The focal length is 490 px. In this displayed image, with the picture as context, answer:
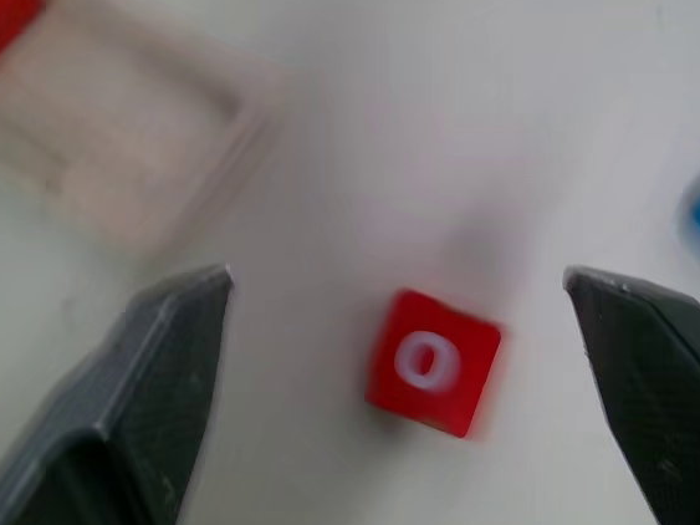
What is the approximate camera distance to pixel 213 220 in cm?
13.2

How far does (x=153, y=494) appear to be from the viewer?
0.064 meters

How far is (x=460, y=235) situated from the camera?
0.132 meters

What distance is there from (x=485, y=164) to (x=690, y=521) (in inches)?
3.79

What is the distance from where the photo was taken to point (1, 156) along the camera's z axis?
13.2 centimetres

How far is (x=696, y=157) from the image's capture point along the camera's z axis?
5.45 inches

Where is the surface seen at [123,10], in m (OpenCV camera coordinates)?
(-0.065, -0.072, 0.138)

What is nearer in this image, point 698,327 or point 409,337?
point 698,327

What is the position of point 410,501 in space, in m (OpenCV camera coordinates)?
(0.015, 0.059, 0.121)

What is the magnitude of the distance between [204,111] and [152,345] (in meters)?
0.089

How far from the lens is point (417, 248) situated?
132 millimetres

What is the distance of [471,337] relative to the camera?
4.75 inches

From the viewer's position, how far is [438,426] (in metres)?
0.119

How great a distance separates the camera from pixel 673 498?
0.068 metres

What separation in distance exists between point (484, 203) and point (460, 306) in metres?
0.030

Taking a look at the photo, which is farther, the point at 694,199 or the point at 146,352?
the point at 694,199

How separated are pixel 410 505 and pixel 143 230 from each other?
98 mm

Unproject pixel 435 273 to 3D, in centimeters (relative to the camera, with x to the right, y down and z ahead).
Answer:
(2.3, 0.3, 13.0)

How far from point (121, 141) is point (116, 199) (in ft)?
0.054
